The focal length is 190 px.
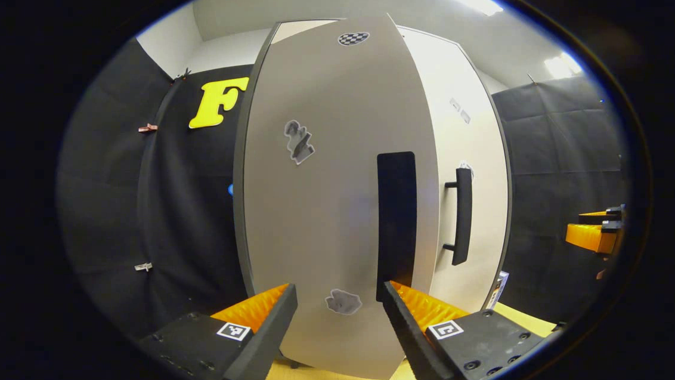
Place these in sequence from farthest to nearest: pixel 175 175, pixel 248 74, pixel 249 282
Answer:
1. pixel 248 74
2. pixel 175 175
3. pixel 249 282

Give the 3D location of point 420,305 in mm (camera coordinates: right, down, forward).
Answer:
(53, 84, 93)

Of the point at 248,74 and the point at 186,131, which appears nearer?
the point at 186,131

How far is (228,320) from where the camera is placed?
69 mm

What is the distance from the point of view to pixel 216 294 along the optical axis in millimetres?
644

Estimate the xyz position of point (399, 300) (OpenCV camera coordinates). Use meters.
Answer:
(0.042, 0.084, 0.103)

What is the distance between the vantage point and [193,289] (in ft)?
1.962

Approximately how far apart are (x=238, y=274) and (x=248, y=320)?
2.701 feet

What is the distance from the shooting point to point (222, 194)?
28.35 inches

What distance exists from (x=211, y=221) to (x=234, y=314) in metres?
0.787

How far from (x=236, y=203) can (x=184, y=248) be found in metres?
0.700

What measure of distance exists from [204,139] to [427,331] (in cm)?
97.7

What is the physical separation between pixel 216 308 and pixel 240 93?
1.228m

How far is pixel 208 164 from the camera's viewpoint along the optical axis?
70.3cm

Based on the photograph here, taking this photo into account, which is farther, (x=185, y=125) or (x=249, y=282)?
(x=185, y=125)

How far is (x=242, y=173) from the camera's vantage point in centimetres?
26.1

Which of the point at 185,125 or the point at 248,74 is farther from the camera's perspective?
the point at 248,74

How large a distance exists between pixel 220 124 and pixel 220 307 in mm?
1005

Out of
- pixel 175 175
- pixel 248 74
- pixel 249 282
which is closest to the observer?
pixel 249 282

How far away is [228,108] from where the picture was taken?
2.424 ft

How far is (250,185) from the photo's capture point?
0.838ft

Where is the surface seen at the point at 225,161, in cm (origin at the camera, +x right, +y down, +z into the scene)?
(-49.6, -14.7, 73.1)

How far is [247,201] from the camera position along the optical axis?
0.845 feet
